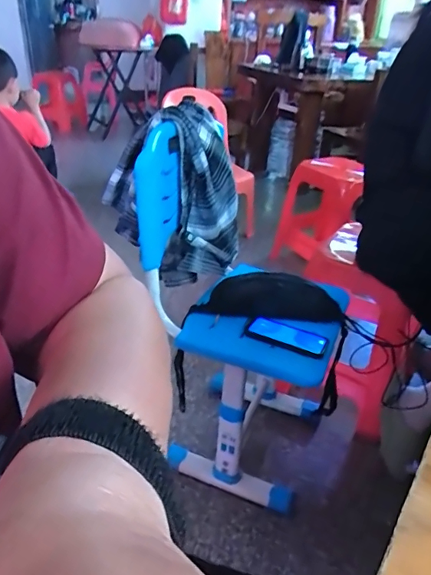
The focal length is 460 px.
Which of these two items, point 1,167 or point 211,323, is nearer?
point 1,167

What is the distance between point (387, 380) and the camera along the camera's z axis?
104.6cm

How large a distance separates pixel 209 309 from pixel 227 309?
0.134 ft

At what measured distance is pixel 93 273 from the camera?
256mm

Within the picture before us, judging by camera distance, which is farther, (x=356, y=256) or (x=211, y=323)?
(x=356, y=256)

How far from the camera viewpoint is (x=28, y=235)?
0.214 meters

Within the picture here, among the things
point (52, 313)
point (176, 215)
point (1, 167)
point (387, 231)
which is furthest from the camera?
point (387, 231)

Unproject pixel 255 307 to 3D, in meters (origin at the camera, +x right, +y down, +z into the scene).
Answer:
(0.087, 0.042, 0.995)

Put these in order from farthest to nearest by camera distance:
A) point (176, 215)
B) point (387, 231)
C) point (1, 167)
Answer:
point (387, 231) > point (176, 215) > point (1, 167)

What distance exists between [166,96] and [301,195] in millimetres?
988

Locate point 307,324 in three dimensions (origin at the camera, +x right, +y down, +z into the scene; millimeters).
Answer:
(199, 80, 993)

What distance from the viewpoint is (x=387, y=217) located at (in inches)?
42.60

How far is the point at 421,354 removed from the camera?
3.943 feet

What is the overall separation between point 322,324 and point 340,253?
27.6 centimetres

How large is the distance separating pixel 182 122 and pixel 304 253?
112.8 centimetres

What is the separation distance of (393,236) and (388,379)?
0.332 metres

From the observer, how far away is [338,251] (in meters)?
1.193

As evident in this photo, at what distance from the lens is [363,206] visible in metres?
1.122

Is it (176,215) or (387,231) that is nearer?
(176,215)

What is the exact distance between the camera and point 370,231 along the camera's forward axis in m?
1.152

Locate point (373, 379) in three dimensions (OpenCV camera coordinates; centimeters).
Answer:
(36.7, 21.3, 106.8)

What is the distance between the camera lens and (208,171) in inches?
37.81

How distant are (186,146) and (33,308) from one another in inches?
31.14
